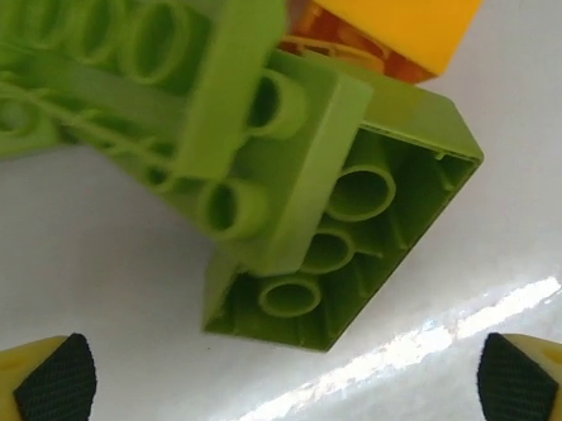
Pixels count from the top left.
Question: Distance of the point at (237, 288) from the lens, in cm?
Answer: 11.4 cm

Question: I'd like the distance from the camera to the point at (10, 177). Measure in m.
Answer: 0.123 m

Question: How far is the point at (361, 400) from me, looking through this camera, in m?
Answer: 0.140 m

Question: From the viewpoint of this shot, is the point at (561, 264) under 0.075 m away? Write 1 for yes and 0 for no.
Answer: 0

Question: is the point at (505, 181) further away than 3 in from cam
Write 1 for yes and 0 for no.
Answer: 1

